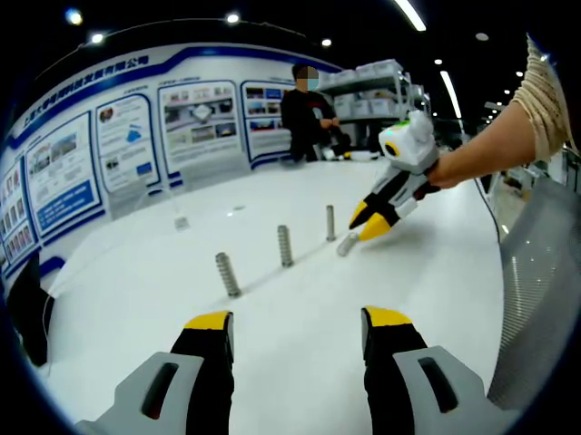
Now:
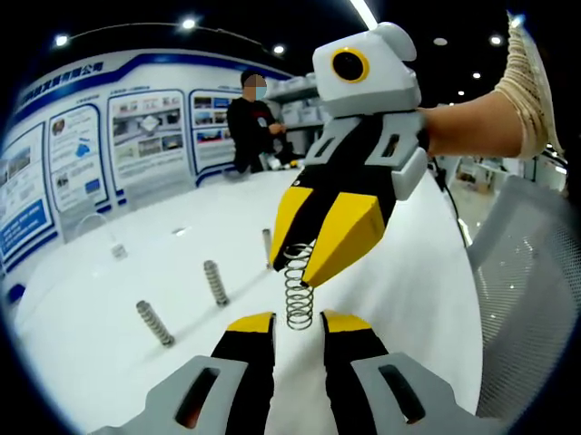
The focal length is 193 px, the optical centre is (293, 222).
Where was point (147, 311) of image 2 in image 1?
[225, 262]
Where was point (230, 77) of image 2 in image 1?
[280, 69]
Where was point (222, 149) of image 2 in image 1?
[276, 138]
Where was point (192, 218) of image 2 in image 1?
[252, 199]
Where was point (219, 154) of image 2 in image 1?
[272, 143]
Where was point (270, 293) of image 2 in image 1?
[329, 259]
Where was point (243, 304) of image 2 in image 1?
[306, 267]
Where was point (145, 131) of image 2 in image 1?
[198, 119]
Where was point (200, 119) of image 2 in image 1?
[252, 108]
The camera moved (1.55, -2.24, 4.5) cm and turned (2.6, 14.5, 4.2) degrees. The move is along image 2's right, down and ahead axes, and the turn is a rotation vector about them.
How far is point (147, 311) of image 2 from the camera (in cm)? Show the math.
Match in image 1: (225, 262)
Lens distortion: too large to triangulate
Estimated depth ~ 12.0 cm
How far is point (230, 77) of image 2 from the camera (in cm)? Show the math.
Match in image 1: (280, 69)
Lens distortion: too large to triangulate
Estimated depth ~ 202.8 cm
